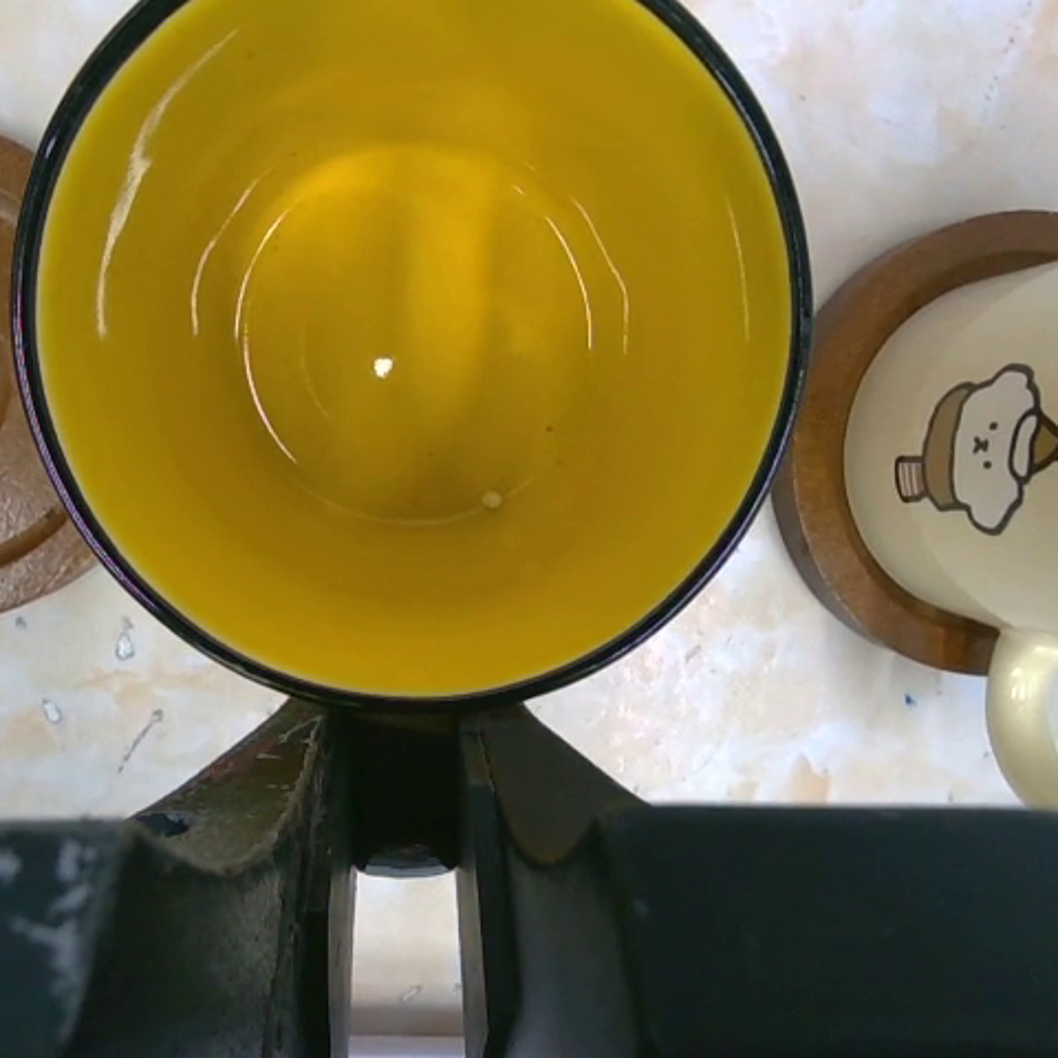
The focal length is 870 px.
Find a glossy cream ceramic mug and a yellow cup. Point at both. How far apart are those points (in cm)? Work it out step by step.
Glossy cream ceramic mug: at (992, 457), depth: about 15.2 cm
Yellow cup: at (415, 296), depth: about 13.6 cm
Gap in the image plane: about 10.5 cm
Depth gap = 15.2 - 13.6 = 1.6 cm
Total distance = sqrt(gap in the image plane^2 + depth gap^2) = sqrt(10.5^2 + 1.6^2) = 10.6 cm
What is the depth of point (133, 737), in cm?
20.8
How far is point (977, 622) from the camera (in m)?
0.206
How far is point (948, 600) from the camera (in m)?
0.190
